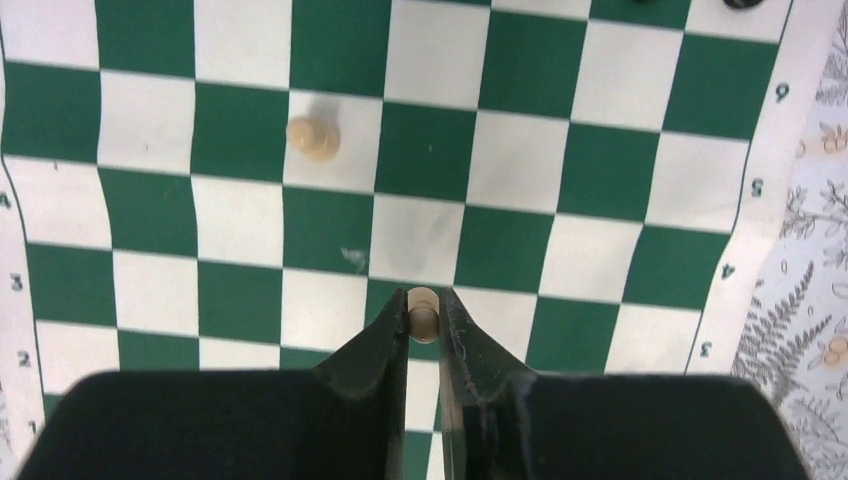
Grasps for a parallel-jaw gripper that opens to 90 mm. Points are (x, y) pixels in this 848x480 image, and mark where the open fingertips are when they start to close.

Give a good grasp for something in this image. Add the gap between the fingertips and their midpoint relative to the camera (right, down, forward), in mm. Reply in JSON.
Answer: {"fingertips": [[280, 156], [358, 120]], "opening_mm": 33, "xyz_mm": [-42, -41, 166]}

